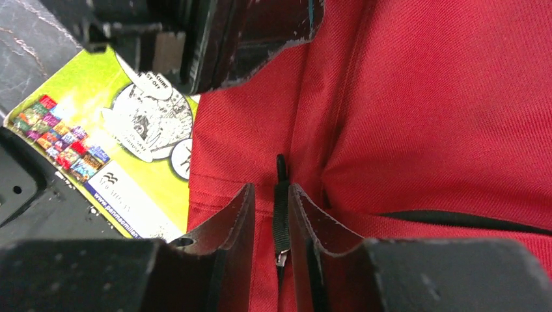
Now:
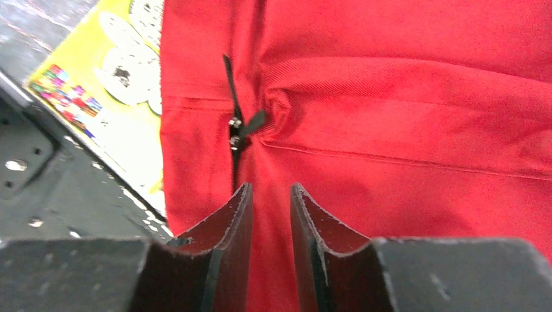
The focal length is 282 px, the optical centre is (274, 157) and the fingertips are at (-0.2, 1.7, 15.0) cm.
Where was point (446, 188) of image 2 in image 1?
out of view
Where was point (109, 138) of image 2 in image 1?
[117, 198]
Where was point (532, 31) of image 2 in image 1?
out of view
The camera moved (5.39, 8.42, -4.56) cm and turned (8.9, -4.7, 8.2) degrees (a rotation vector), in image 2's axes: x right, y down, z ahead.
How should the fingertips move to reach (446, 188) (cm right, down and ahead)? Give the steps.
In image 1: out of view, so can't triangulate
Estimated depth ~ 19.0 cm
Right of the camera ~ 11.7 cm
Down from the camera ~ 2.2 cm
Offset = (right, down, depth) - fingertips = (11.7, 2.2, 19.0) - (-0.2, 1.7, 15.0) = (11.9, 0.5, 4.0) cm
Would closing now pinch that exact spot? no
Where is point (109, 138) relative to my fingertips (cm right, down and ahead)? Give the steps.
In image 1: (117, 198)
Lens distortion: small
Corrected for the turn = (117, 198) rotated by (-8.9, 4.7, -8.2) degrees = (151, 262)
Parallax in y = 262 - 138 = 124 px
Pixels from centre = 262 - 157 = 105 px
Depth = (focal length * move down - pixels from centre * move ahead) / parallax = (282 * 8.42 - 105 * (-4.56)) / 124 = (2374.44 - (-478.8)) / 124 = 2853.24 / 124 = 23.0 cm
Right of the camera ~ -13.6 cm
Down from the camera ~ -1.6 cm
Offset = (right, down, depth) - fingertips = (-13.6, -1.6, 23.0) - (-0.2, 1.7, 15.0) = (-13.4, -3.3, 8.0) cm
Would closing now pinch that exact spot? no
